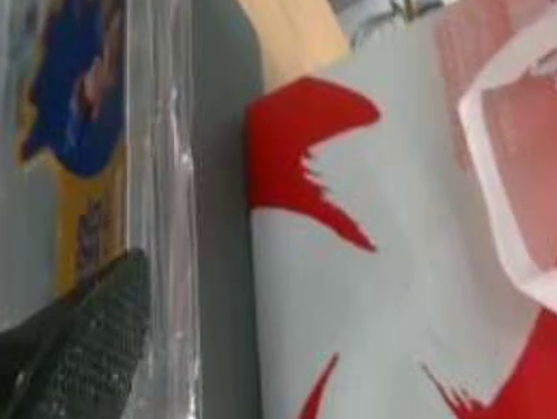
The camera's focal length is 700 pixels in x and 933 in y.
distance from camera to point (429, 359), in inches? It's about 13.3 inches away.
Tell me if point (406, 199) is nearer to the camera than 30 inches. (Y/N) Y
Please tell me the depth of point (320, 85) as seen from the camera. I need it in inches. It's about 18.1 inches away.
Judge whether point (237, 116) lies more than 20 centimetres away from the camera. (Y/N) Y
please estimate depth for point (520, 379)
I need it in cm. Approximately 31.0 centimetres.
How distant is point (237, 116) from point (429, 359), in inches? I'd say 7.6 inches.
